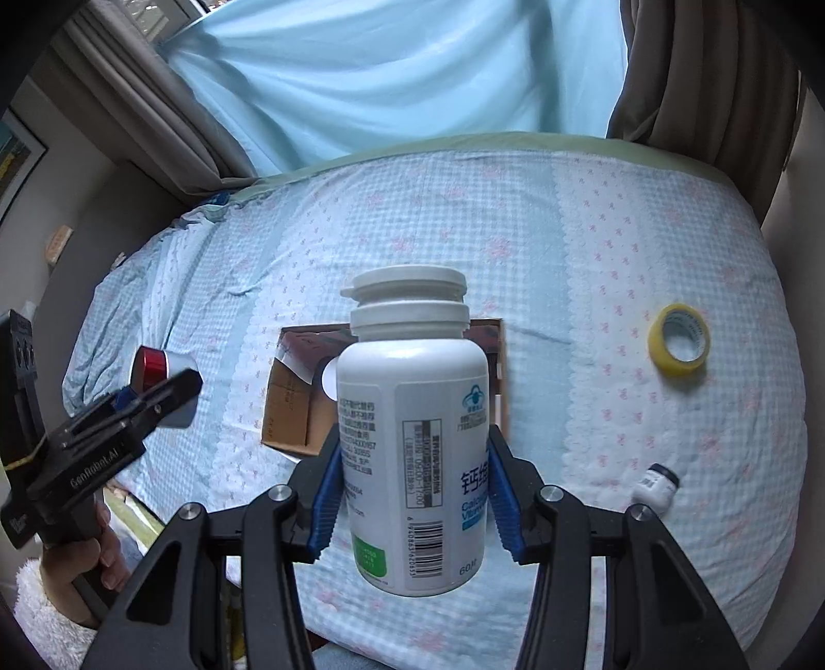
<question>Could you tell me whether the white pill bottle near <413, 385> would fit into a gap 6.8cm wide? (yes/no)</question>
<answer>yes</answer>
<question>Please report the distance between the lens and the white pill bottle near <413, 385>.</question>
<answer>~0.077m</answer>
